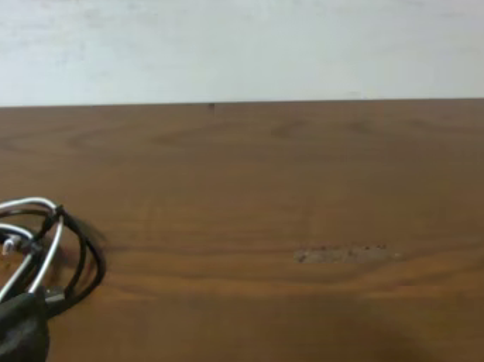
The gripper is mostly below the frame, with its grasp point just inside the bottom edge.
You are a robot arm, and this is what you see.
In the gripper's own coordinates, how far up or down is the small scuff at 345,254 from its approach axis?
5.3 in down
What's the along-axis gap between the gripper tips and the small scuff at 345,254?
~9.1 in
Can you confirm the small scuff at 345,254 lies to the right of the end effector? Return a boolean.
true
